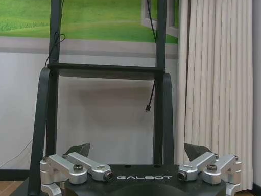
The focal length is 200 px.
Q: How far back from the lens is the white curtain located at (x=217, y=80)?
A: approx. 981 mm
Q: depth from camera for the spot at pixel (x=14, y=74)
A: approx. 1056 mm
Q: what depth is the spot at pixel (x=7, y=132) at
A: approx. 1051 mm
Q: What's the camera depth reading for the spot at pixel (x=1, y=163)?
A: approx. 1045 mm
Q: Give the 3D distance separating the white curtain located at (x=217, y=80) and the spot at pixel (x=129, y=148).
A: approx. 576 mm
Q: Say the depth of the spot at pixel (x=150, y=91).
A: approx. 1108 mm
Q: Depth of the spot at pixel (x=99, y=9) from the viewer?
A: approx. 1091 mm
